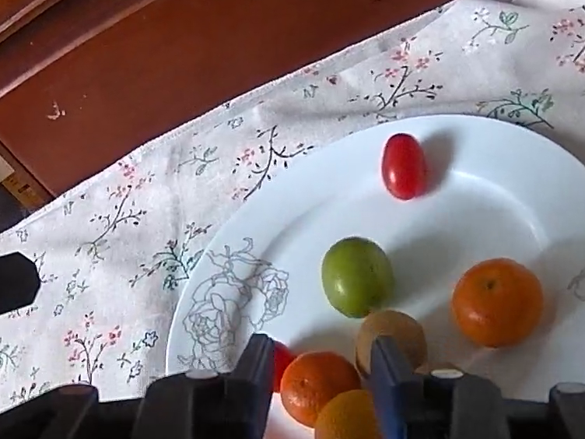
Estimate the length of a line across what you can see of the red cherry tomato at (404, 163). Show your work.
Real size: about 3.1 cm
Opposite edges: (404, 134), (404, 199)
Apparent size = 199 - 134 = 65 px
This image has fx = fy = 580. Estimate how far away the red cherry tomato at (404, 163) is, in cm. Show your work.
Depth = focal length * real size / apparent size = 580 * 3.1 / 65 = 27.7 cm
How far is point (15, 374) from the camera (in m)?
0.327
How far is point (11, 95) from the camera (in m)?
0.359
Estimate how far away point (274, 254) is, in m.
0.285
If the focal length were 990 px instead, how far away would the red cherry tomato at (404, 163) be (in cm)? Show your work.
Depth = focal length * real size / apparent size = 990 * 3.1 / 65 = 47.2 cm
